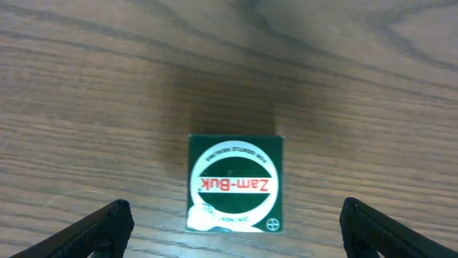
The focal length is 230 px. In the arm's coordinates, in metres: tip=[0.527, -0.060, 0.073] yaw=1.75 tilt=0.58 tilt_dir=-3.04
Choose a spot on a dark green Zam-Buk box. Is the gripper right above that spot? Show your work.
Dark green Zam-Buk box: at (234, 193)
Where the gripper would land: (225, 193)
Offset right in the picture ≈ 0.006 m
Offset up in the picture ≈ 0.000 m
Picture right, in the arm's axes = (cos(yaw), sin(yaw)) = (cos(1.75), sin(1.75)) = (-0.178, 0.984)
Picture up, in the arm's axes = (-sin(yaw), cos(yaw)) = (-0.984, -0.178)
Move = offset right × picture right + offset up × picture up = 0.006 × (-0.178, 0.984) + 0.000 × (-0.984, -0.178) = (-0.001, 0.006) m
Goal = tip + move = (0.527, -0.060) + (-0.001, 0.006) = (0.526, -0.054) m
Length of the move = √((-0.001)² + 0.006²) = 0.006 m
Lined up (within 0.02 m)? 0.006 < 0.02, so yes
